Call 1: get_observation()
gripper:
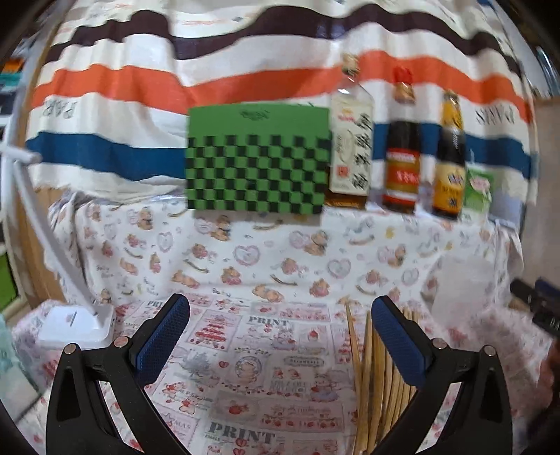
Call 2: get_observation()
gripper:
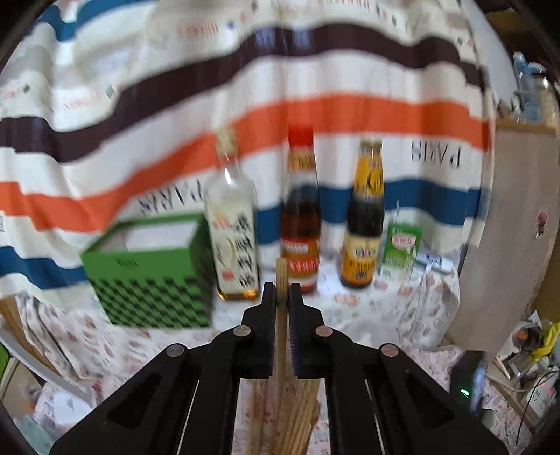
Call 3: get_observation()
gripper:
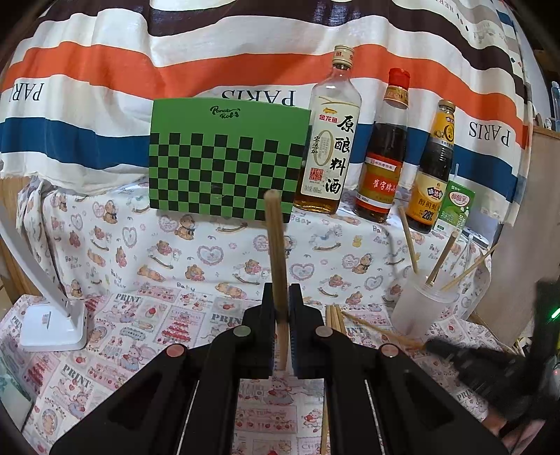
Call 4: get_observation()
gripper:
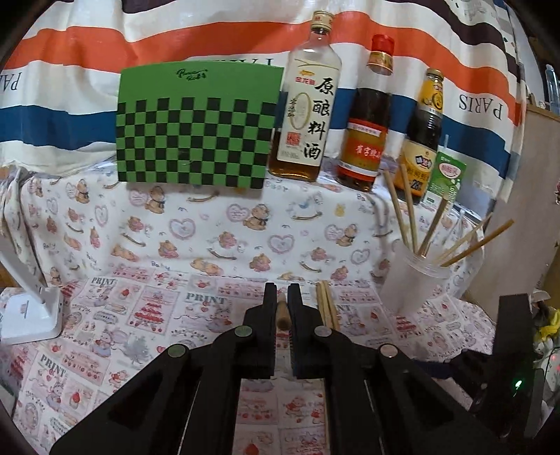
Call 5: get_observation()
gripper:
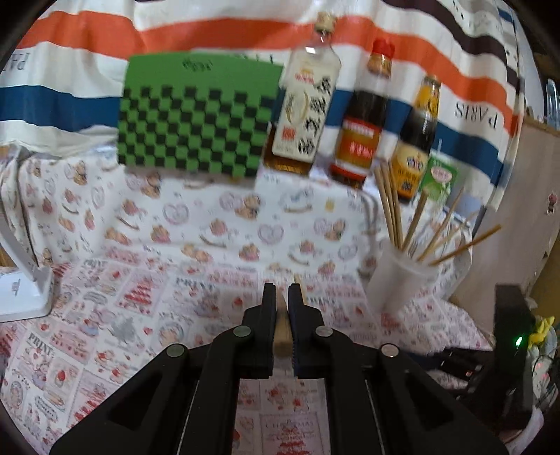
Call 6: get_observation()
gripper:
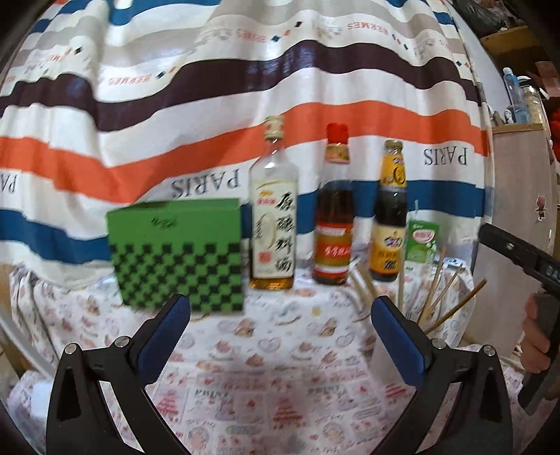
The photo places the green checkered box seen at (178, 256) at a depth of 8.9 inches.
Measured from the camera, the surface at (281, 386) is 10.9 inches away.
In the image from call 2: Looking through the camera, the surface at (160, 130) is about 9.6 inches away.
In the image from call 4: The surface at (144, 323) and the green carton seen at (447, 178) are 20.5 inches apart.
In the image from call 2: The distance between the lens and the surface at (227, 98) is 10.5 inches.
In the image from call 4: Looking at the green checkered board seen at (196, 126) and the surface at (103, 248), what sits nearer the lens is the green checkered board seen at (196, 126).
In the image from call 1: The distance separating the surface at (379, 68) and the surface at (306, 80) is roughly 5.3 inches.
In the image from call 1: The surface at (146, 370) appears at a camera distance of 2.3 inches.
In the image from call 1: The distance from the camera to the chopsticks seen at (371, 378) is 6.8 inches.
